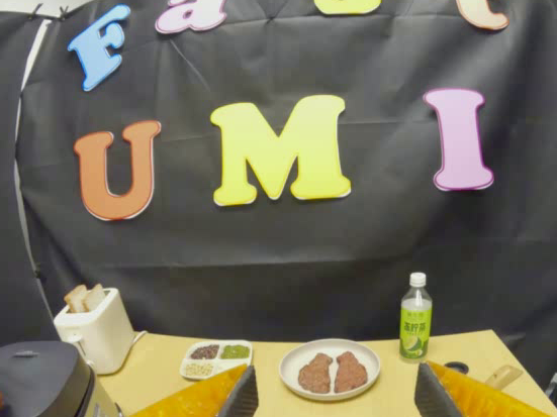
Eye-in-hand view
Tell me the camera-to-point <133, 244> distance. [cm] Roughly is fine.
About 86 centimetres.
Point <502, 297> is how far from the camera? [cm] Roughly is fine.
About 71 centimetres.
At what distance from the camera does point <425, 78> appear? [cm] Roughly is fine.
About 75 centimetres.
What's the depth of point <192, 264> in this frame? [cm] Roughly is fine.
About 85 centimetres.
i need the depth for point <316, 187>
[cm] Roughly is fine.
About 81 centimetres.
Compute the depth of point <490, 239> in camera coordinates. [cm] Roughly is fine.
About 72 centimetres.
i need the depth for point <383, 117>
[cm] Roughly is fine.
About 77 centimetres.
